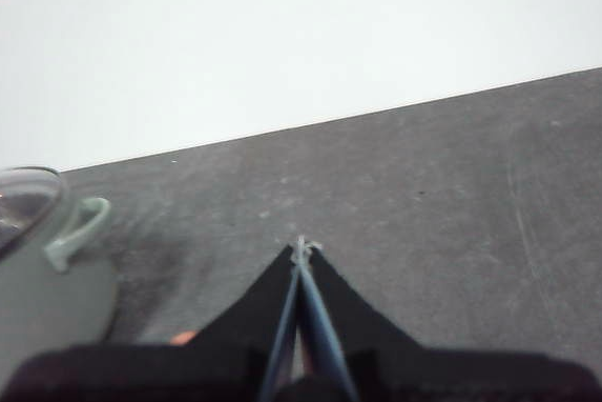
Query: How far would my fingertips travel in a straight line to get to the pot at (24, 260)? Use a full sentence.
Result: The straight-line distance between the gripper tips and the pot at (24, 260) is 11.2 inches.
